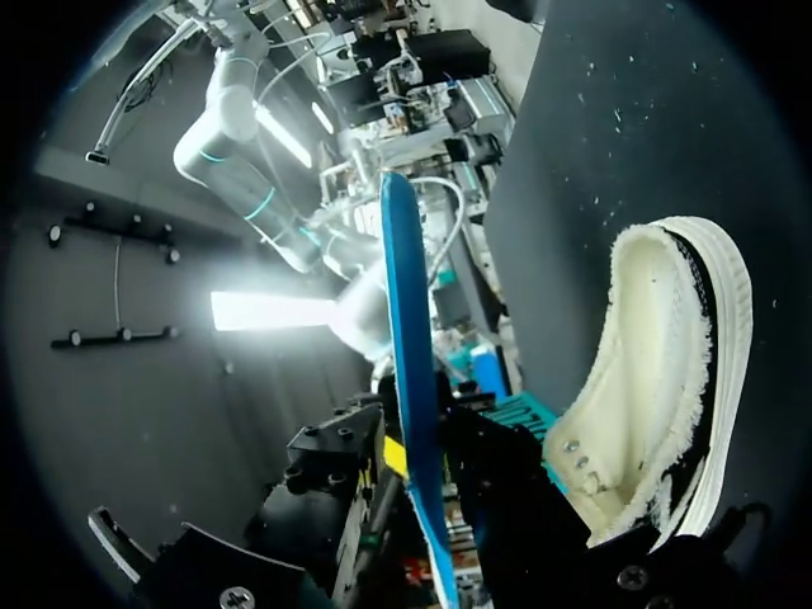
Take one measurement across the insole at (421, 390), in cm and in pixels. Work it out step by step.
Actual size ≈ 1.2 cm
Endpoints: (397, 393), (435, 389)
Size in pixels = sqrt((435 - 397)^2 + (393 - 389)^2) = 38 px
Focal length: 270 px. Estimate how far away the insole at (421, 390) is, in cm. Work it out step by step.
Depth = focal length * actual size / size in pixels = 270 * 1.2 / 38 = 8.5 cm
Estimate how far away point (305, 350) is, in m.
3.77
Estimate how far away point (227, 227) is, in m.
2.29
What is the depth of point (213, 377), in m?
2.09
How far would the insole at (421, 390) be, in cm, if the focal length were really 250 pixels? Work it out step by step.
Depth = focal length * actual size / size in pixels = 250 * 1.2 / 38 = 7.9 cm
